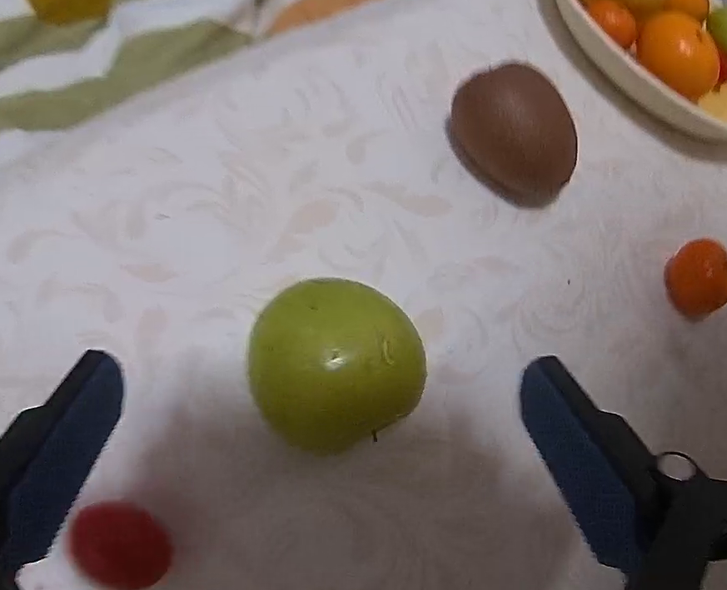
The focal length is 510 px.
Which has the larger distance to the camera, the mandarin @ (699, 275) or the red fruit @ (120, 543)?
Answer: mandarin
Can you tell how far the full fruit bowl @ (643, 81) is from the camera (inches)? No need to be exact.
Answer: 9
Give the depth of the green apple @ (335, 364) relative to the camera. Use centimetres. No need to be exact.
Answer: 14
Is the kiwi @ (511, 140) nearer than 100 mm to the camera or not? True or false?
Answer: false
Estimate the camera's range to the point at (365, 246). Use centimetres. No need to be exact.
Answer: 20
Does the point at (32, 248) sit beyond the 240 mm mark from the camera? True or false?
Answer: false
